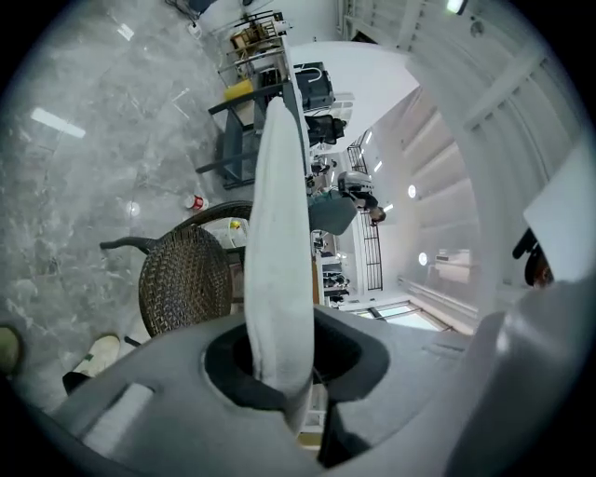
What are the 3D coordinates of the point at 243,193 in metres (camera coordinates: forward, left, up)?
(1.202, 0.475, 0.393)

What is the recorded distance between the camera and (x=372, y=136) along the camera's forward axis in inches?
247.26

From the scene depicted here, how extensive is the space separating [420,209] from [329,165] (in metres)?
4.705

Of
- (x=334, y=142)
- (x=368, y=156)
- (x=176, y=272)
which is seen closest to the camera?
(x=176, y=272)

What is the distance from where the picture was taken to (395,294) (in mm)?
5136

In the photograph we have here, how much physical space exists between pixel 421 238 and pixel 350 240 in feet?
10.996

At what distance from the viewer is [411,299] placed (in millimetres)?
4618

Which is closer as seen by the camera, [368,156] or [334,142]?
[334,142]

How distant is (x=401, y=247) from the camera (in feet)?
19.083

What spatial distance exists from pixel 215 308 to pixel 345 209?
3.671 ft

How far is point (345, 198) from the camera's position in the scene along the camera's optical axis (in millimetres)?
1250

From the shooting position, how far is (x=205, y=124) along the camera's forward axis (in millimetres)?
860

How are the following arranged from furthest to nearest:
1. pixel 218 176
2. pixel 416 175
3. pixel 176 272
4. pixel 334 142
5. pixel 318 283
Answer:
1. pixel 416 175
2. pixel 334 142
3. pixel 218 176
4. pixel 318 283
5. pixel 176 272

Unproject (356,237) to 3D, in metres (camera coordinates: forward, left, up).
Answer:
(6.411, -2.885, -0.025)

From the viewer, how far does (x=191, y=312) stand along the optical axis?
32.6 centimetres

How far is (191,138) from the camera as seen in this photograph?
0.740 m

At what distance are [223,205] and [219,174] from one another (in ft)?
3.170

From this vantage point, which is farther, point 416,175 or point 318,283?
point 416,175

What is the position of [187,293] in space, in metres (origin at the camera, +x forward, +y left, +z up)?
(0.332, 0.313, -0.164)

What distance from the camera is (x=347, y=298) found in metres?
5.733

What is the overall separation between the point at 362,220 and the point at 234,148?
6.583 metres

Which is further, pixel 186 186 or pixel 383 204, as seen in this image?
pixel 383 204

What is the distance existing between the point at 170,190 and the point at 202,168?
0.292 m
